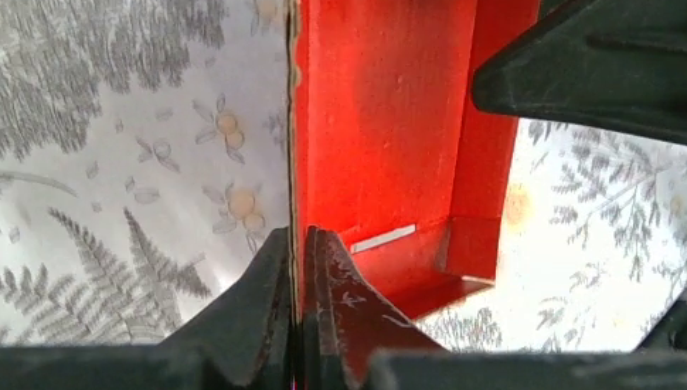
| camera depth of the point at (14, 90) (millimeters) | 229 |
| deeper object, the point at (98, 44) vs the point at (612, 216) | point at (612, 216) |
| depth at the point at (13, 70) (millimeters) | 229 |
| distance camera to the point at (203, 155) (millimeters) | 261 |
